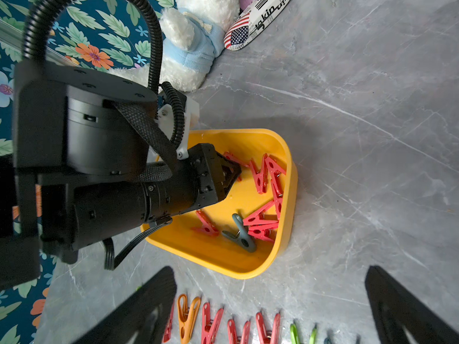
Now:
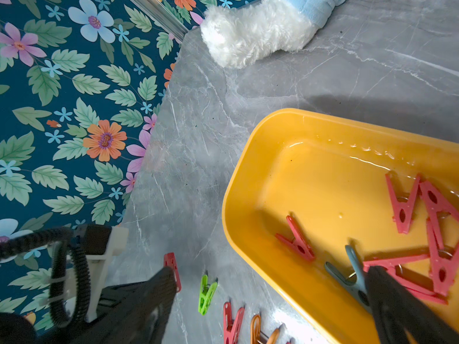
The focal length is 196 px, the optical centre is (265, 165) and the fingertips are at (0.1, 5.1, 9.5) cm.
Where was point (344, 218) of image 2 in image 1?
[233, 198]
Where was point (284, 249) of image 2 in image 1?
[198, 236]
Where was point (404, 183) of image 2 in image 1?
[257, 162]
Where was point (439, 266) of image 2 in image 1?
[278, 204]
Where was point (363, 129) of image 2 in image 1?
[233, 133]
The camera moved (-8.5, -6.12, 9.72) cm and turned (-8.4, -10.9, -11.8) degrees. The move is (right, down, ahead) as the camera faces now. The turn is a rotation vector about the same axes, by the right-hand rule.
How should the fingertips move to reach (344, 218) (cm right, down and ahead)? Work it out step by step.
In image 1: (233, 198)
Lens distortion: small
Without the rotation = (233, 198) rotated by (8.4, 10.9, 11.8) degrees = (268, 166)
Disparity in x = 268 - 344 = -76 px
Pixels from centre = 268 - 265 = 3 px
Depth = (focal length × move right - pixels from centre × move ahead) / disparity = (196 × (-8.5) - 3 × 9.72) / (-76) = (-1666 - 29.16) / (-76) = -1695.16 / (-76) = 22.3 cm
Right of the camera ≈ 9.0 cm
Down from the camera ≈ 5.6 cm
From the fingertips = (right, down, depth) - fingertips = (9.0, 5.6, 22.3) - (0.1, 5.1, 9.5) = (8.9, 0.5, 12.8) cm
Is that point where the fingertips would close? no
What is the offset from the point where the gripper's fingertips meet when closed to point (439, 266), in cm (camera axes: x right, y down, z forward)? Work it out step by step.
In image 1: (278, 204)
Lens distortion: small
Without the rotation = (278, 204) rotated by (8.4, 10.9, 11.8) degrees = (310, 181)
Disparity in x = 310 - 439 = -129 px
Pixels from centre = 310 - 265 = 45 px
Depth = (focal length × move right - pixels from centre × move ahead) / disparity = (196 × (-8.5) - 45 × 9.72) / (-129) = (-1666 - 437.4) / (-129) = -2103.4 / (-129) = 16.3 cm
Right of the camera ≈ 14.5 cm
Down from the camera ≈ 7.9 cm
From the fingertips = (right, down, depth) - fingertips = (14.5, 7.9, 16.3) - (0.1, 5.1, 9.5) = (14.4, 2.8, 6.8) cm
Is that point where the fingertips would close? no
